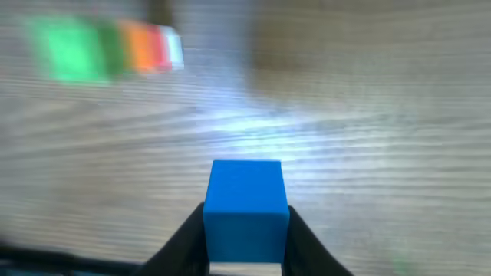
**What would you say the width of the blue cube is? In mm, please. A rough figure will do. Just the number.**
26

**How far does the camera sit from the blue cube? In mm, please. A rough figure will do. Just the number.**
77

